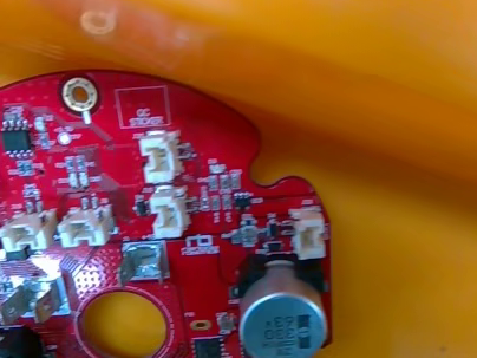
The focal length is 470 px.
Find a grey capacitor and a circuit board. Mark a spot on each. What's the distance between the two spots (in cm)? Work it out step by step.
Grey capacitor: at (278, 318), depth ~ 8.5 cm
Circuit board: at (87, 187), depth ~ 9.1 cm
Difference across the image ~ 4.4 cm
Depth difference = 9.1 - 8.5 = 0.6 cm
Total distance = sqrt(difference across the image**2 + depth difference**2) = sqrt(4.4**2 + 0.6**2) = 4.4 cm
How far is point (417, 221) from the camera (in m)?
0.11
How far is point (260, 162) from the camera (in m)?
0.10
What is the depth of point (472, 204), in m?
0.10
